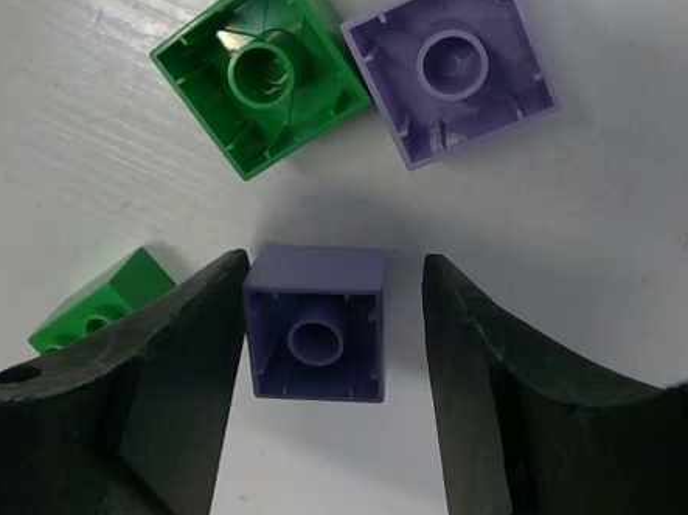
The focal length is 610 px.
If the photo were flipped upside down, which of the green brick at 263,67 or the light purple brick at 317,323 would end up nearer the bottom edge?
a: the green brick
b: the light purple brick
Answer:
a
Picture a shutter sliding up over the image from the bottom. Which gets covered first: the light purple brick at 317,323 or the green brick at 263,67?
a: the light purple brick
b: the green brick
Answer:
a
